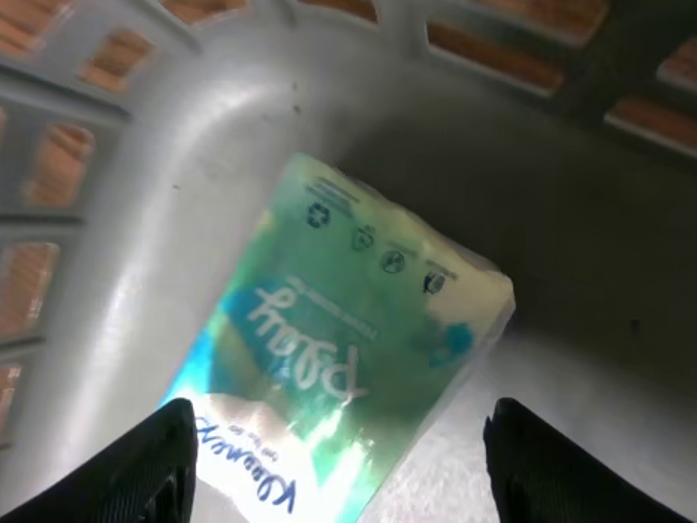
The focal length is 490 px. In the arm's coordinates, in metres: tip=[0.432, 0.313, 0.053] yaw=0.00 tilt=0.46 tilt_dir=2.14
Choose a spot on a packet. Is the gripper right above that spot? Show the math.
Packet: at (361, 311)
Going straight down, the gripper lands at: (333, 426)
Error right in the picture ≈ 0.005 m
Error up in the picture ≈ 0.023 m
Picture right, in the arm's axes = (cos(yaw), sin(yaw)) = (cos(0.00), sin(0.00)) = (1.000, 0.000)
Picture up, in the arm's axes = (-sin(yaw), cos(yaw)) = (0.000, 1.000)
Move = error right × picture right + error up × picture up = 0.005 × (1.000, 0.000) + 0.023 × (0.000, 1.000) = (0.005, 0.023) m
Target = tip + move = (0.432, 0.313) + (0.005, 0.023) = (0.437, 0.336) m
Distance to move = √(0.005² + 0.023²) = 0.024 m
Lined up (within 0.02 m)? 0.024 ≥ 0.02, so no
